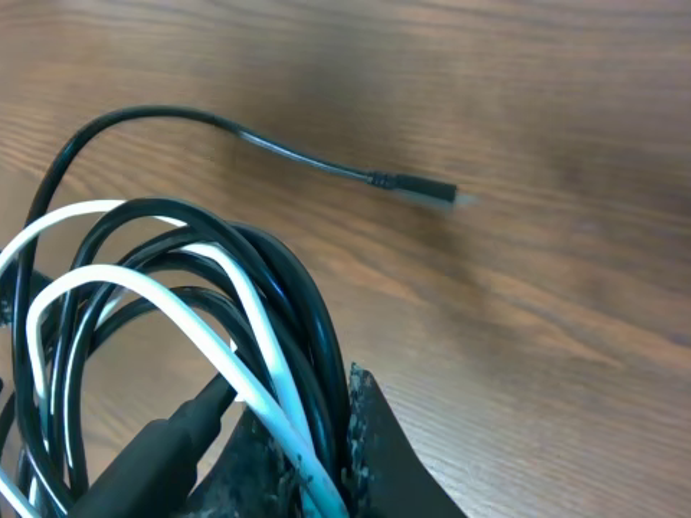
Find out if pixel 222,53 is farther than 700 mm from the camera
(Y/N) N
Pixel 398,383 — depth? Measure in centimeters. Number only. 29.3
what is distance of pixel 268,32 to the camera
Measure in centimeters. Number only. 41.2
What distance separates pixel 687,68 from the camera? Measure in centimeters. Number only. 28.3
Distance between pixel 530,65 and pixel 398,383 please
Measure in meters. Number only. 0.224
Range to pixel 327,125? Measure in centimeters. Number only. 36.2
